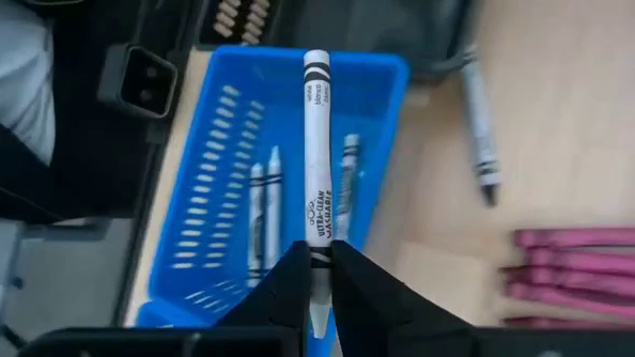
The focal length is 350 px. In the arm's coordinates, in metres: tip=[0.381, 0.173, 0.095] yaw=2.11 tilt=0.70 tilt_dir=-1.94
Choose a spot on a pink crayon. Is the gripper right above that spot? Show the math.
Pink crayon: pixel (619, 235)
Spot straight below the gripper: (390, 253)
Offset right in the image ≈ 0.099 m
Offset up in the image ≈ 0.008 m
Image right, in the arm's axes = (cos(yaw), sin(yaw)) = (cos(2.11), sin(2.11)) = (-0.513, 0.858)
Image up, in the arm's axes = (-sin(yaw), cos(yaw)) = (-0.858, -0.513)
Move = offset right × image right + offset up × image up = 0.099 × (-0.513, 0.858) + 0.008 × (-0.858, -0.513) = (-0.058, 0.081) m
New position = tip + move = (0.381, 0.173) + (-0.058, 0.081) = (0.323, 0.254) m
Distance to move = √((-0.058)² + 0.081²) = 0.100 m
Lined up (within 0.02 m)? 0.100 ≥ 0.02, so no
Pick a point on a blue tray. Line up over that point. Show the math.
Blue tray: pixel (248, 118)
Spot straight below the gripper: (390, 253)
Offset right in the image ≈ -0.082 m
Offset up in the image ≈ 0.087 m
Image right, in the arm's axes = (cos(yaw), sin(yaw)) = (cos(2.11), sin(2.11)) = (-0.513, 0.858)
Image up, in the arm's axes = (-sin(yaw), cos(yaw)) = (-0.858, -0.513)
Move = offset right × image right + offset up × image up = -0.082 × (-0.513, 0.858) + 0.087 × (-0.858, -0.513) = (-0.033, -0.115) m
New position = tip + move = (0.381, 0.173) + (-0.033, -0.115) = (0.348, 0.058) m
Distance to move = √((-0.033)² + (-0.115)²) = 0.120 m
Lined up before moving (within 0.02 m)? 0.120 ≥ 0.02, so no
